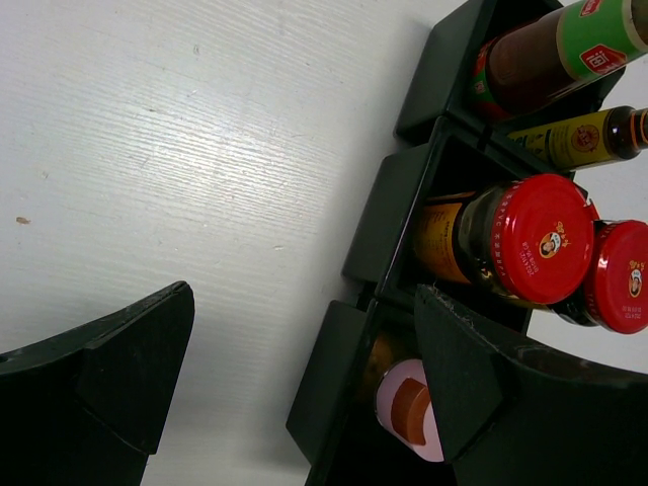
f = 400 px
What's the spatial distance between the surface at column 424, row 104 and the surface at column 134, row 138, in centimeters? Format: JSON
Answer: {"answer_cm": 19.3}
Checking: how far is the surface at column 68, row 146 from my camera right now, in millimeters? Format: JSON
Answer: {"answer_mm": 237}
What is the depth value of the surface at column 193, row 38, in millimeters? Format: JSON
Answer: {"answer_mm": 260}
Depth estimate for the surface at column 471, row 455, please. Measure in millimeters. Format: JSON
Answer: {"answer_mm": 93}
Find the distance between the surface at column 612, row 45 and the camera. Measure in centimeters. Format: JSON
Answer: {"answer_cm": 18.5}
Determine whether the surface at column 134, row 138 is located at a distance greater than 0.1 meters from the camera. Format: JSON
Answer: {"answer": true}
